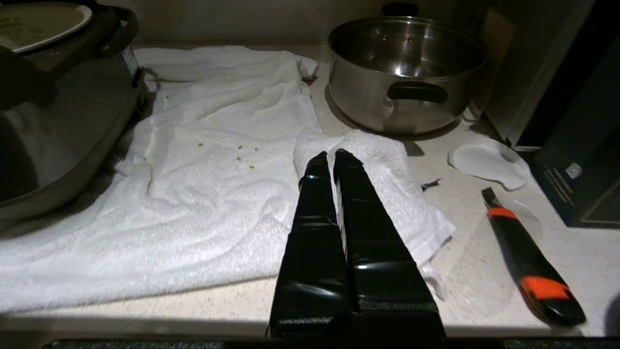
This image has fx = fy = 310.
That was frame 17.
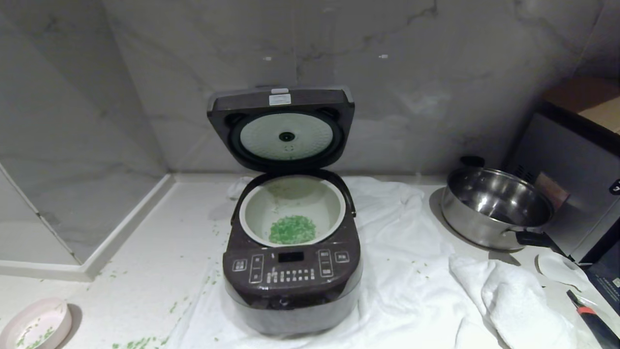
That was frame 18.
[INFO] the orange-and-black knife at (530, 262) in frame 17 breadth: 4.0 centimeters
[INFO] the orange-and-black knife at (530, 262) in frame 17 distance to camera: 33.2 centimeters
